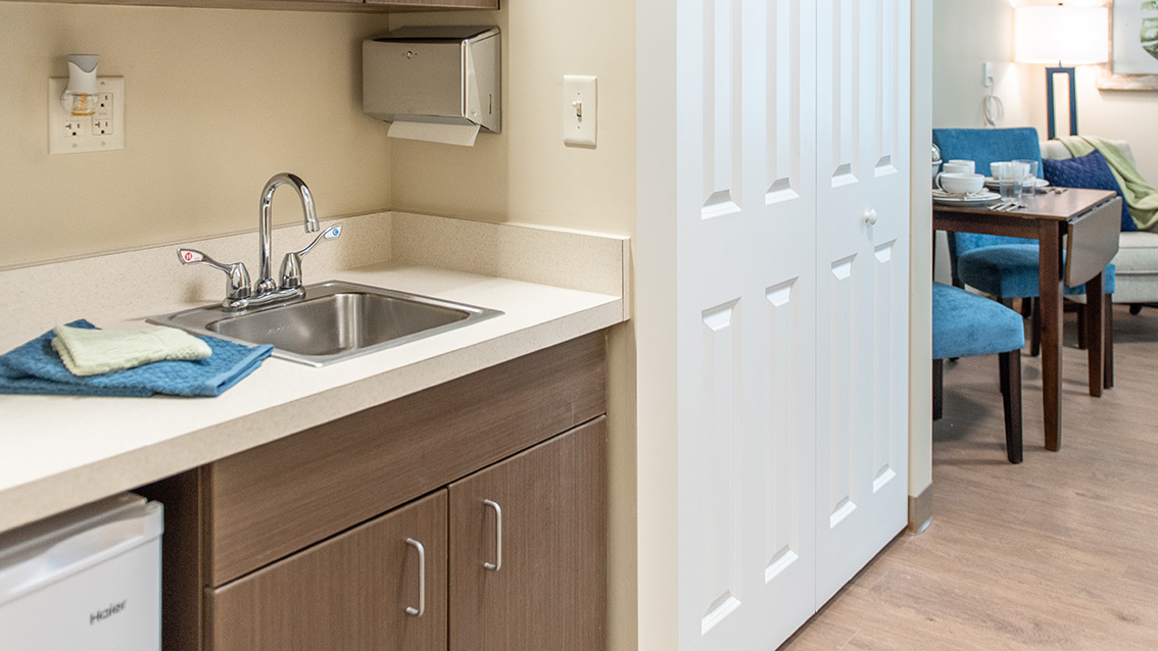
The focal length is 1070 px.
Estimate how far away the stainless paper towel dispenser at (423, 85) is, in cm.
192.6
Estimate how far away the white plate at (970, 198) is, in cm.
356.4
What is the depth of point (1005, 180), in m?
3.73
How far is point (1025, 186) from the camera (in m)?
3.78
